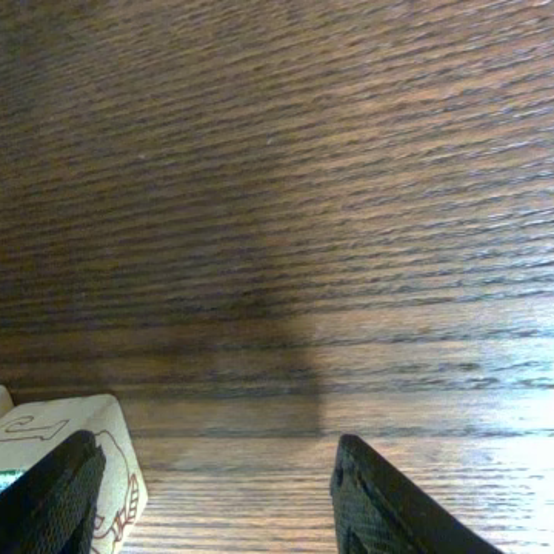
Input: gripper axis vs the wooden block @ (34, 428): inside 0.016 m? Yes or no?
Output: No.
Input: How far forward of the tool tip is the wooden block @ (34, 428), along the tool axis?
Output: Around 14 mm.
